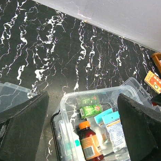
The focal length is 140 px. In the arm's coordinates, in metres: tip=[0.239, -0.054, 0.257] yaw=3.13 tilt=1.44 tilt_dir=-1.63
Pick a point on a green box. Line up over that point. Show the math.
Green box: pixel (91, 110)
Spot straight below the gripper: (45, 134)
Offset right in the image ≈ 0.118 m
Offset up in the image ≈ 0.071 m
Image right, in the arm's axes = (cos(yaw), sin(yaw)) = (cos(3.13), sin(3.13)) = (-1.000, 0.012)
Image up, in the arm's axes = (-sin(yaw), cos(yaw)) = (-0.012, -1.000)
Move = offset right * image right + offset up * image up = 0.118 * (-1.000, 0.012) + 0.071 * (-0.012, -1.000) = (-0.119, -0.070) m
Target = tip + move = (0.239, -0.054) + (-0.119, -0.070) = (0.120, -0.124) m
Length of the move = sqrt((-0.119)^2 + (-0.070)^2) = 0.138 m
Lined up before the move (within 0.02 m)? 0.138 >= 0.02, so no
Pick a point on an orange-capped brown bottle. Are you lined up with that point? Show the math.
Orange-capped brown bottle: pixel (88, 140)
Spot straight below the gripper: (45, 134)
Offset right in the image ≈ 0.100 m
Offset up in the image ≈ -0.014 m
Image right, in the arm's axes = (cos(yaw), sin(yaw)) = (cos(3.13), sin(3.13)) = (-1.000, 0.012)
Image up, in the arm's axes = (-sin(yaw), cos(yaw)) = (-0.012, -1.000)
Move = offset right * image right + offset up * image up = 0.100 * (-1.000, 0.012) + (-0.014) * (-0.012, -1.000) = (-0.100, 0.015) m
Target = tip + move = (0.239, -0.054) + (-0.100, 0.015) = (0.139, -0.039) m
Length of the move = sqrt((-0.100)^2 + 0.015^2) = 0.101 m
Lined up (within 0.02 m)? 0.101 >= 0.02, so no
